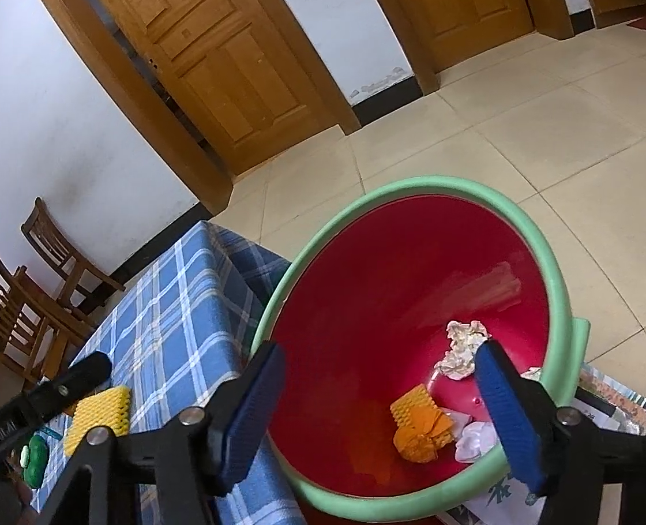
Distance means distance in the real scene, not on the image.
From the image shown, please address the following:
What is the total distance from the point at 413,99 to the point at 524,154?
80.6 cm

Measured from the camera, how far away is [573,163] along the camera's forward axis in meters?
0.83

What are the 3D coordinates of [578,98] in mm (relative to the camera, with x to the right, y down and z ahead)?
(948, -637, 984)

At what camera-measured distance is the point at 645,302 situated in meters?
0.50

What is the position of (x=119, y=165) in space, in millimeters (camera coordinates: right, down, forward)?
(-1189, -532, 1739)

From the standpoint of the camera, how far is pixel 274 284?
54.2 cm

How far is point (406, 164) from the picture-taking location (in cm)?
128.3

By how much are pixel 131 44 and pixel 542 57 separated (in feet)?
7.40

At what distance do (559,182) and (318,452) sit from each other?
95.5cm

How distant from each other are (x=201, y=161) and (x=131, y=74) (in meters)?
0.68

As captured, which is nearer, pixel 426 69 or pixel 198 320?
pixel 198 320

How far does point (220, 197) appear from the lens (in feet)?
6.54

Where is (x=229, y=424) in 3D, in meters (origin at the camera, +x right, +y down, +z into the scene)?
(-0.024, 0.039, 0.078)

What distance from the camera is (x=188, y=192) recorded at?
6.309ft

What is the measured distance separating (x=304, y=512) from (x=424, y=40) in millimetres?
2003

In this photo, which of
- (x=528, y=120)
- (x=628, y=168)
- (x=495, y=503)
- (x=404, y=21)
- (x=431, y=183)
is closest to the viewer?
(x=431, y=183)

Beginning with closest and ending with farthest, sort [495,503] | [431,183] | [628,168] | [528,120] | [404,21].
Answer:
[431,183] < [495,503] < [628,168] < [528,120] < [404,21]

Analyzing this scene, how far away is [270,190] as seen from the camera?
178.6 centimetres

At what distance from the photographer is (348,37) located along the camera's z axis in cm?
138.7

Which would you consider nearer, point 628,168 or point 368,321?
point 368,321

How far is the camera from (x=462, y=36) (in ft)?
5.10

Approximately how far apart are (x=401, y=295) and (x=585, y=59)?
5.424ft
